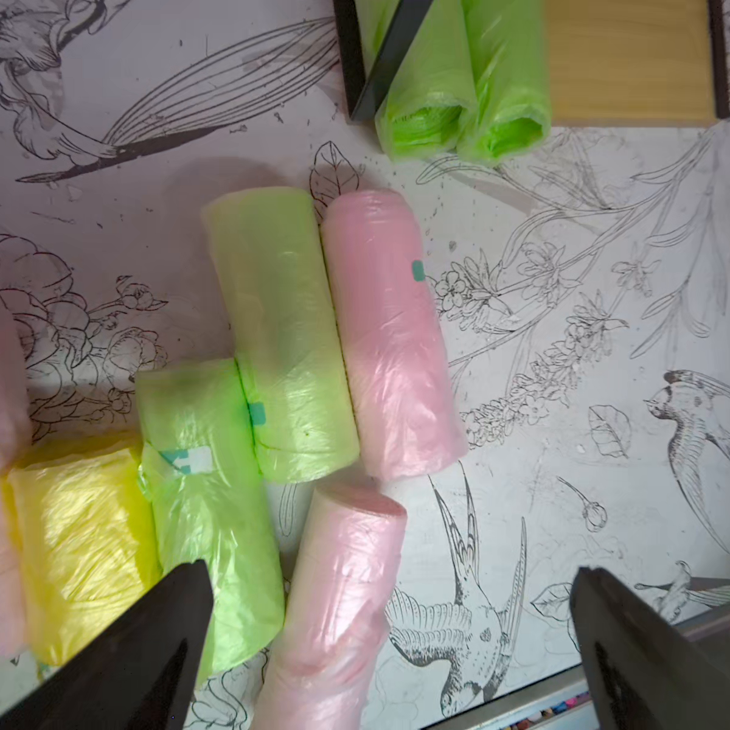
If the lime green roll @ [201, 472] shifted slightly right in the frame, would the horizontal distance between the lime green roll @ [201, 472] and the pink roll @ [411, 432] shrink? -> yes
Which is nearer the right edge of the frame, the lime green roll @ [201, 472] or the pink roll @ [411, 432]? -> the pink roll
